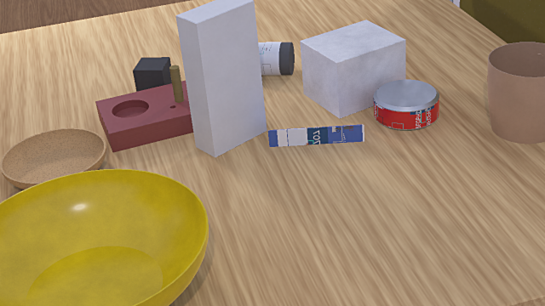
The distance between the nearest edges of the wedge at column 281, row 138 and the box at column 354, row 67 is 1.8 cm.
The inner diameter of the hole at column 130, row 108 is 5.0 cm.
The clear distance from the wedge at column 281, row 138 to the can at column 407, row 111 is 1.9 cm.
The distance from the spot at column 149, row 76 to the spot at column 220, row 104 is 20.7 cm.
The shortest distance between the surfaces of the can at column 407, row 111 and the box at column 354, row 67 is 0.6 cm.
